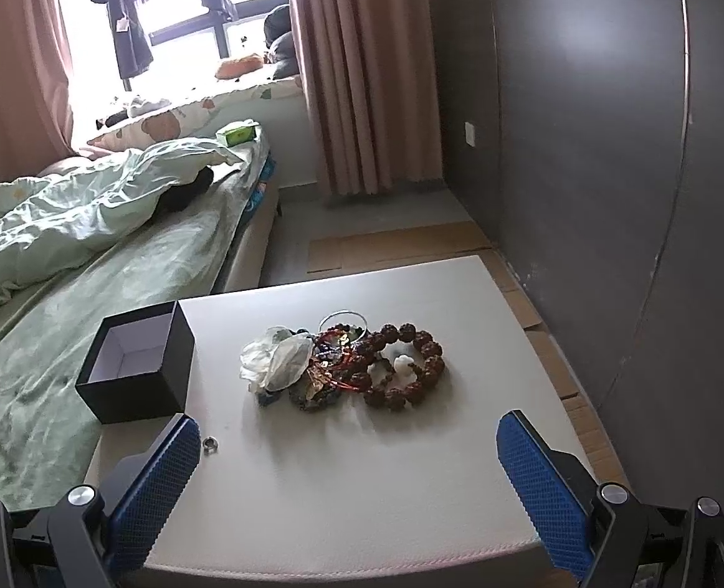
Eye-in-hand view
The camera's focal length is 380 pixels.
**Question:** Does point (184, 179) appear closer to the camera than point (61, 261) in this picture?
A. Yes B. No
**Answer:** B

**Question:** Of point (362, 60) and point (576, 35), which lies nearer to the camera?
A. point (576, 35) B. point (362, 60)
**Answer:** A

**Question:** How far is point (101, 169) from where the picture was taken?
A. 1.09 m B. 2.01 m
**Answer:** A

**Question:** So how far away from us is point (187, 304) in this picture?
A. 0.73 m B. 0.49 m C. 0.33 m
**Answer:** B

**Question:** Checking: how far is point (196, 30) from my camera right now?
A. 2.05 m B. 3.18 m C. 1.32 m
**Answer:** A

